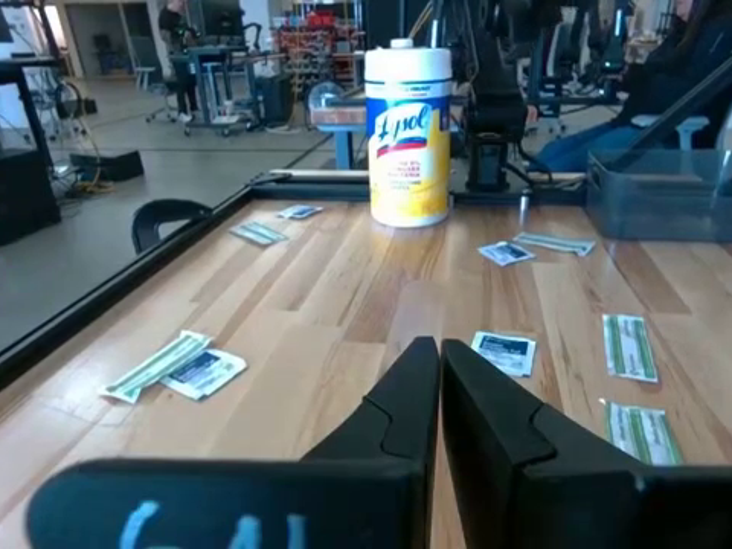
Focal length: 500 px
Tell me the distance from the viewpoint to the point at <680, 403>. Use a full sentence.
From the look of it, the point at <680, 403> is 322 millimetres from the camera.

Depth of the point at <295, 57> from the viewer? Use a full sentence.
The distance between the lens and the point at <295, 57> is 4720 millimetres.

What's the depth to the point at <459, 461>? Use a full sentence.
In camera coordinates, the point at <459, 461> has a depth of 86 millimetres.

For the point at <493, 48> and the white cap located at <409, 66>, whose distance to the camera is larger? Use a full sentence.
Out of the point at <493, 48> and the white cap located at <409, 66>, the one further from the camera is the point at <493, 48>.

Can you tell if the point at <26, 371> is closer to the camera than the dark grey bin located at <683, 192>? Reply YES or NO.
YES.

